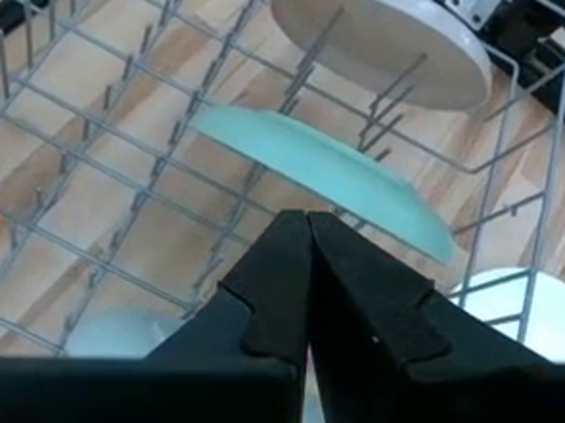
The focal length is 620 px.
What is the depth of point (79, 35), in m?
0.549
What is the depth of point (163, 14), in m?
0.560
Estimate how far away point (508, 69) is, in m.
0.693
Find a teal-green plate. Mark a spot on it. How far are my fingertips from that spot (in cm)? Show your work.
Where the fingertips would meet: at (305, 242), depth ≈ 11.0 cm
Teal-green plate: at (265, 136), depth ≈ 35.0 cm
Forward = object depth - fingertip depth = 35.0 - 11.0 = 24.0 cm
Right of the fingertips ≈ 0.0 cm
Down from the fingertips ≈ -1.7 cm
Straight-line distance = sqrt(forward^2 + right^2 + down^2) = sqrt(24.0^2 + 0.0^2 + (-1.7)^2) = 24.1 cm
